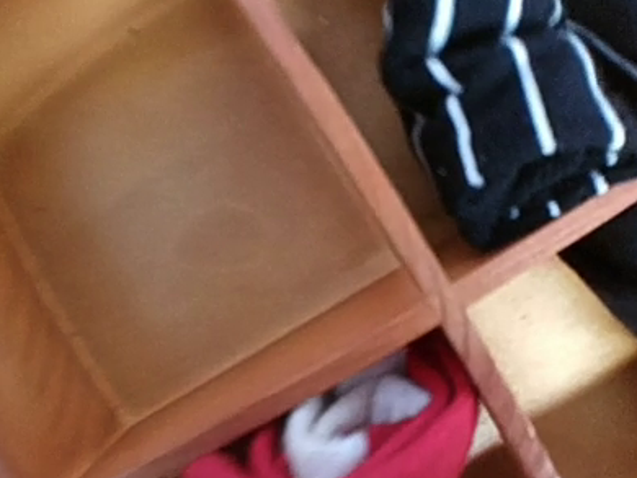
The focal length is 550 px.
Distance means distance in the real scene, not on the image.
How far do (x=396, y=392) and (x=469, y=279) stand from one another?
20 mm

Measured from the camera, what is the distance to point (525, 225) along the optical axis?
3.01 inches

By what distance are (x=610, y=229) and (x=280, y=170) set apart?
0.071 meters

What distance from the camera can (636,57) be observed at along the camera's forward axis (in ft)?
0.288

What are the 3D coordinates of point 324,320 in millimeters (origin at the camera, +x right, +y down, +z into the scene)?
(1, 17, 114)

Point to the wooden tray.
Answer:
[291, 349]

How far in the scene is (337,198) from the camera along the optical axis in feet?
0.401

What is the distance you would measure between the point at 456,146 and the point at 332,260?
0.053 meters

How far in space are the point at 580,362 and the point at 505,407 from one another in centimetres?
5.8

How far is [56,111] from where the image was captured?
12.6 cm

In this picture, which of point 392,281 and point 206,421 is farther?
point 392,281

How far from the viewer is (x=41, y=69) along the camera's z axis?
11.5cm

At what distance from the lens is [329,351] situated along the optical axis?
0.268 feet

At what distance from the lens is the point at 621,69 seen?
9.2 centimetres

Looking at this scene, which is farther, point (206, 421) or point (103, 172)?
point (103, 172)

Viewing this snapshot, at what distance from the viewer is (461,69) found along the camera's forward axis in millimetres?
78

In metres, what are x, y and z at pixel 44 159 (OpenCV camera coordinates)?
(-0.069, -0.021, 0.126)

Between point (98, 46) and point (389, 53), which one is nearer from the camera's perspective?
point (389, 53)

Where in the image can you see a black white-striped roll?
(503, 56)
